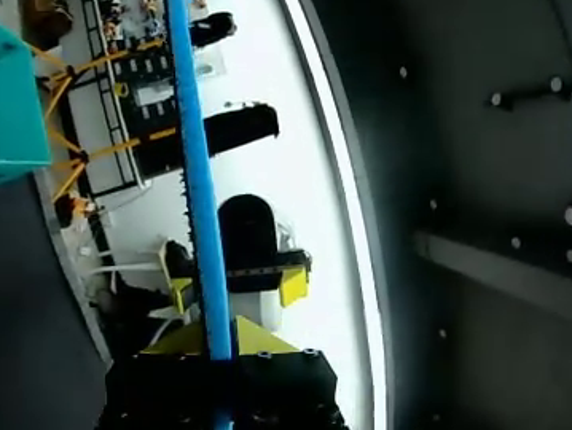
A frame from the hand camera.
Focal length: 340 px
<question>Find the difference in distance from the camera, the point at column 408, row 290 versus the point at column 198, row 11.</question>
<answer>54 cm</answer>
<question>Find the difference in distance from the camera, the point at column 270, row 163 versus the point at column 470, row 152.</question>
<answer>75 cm</answer>
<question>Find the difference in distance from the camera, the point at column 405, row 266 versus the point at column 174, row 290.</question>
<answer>86 cm</answer>
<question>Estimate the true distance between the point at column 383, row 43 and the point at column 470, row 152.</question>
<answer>138 cm</answer>
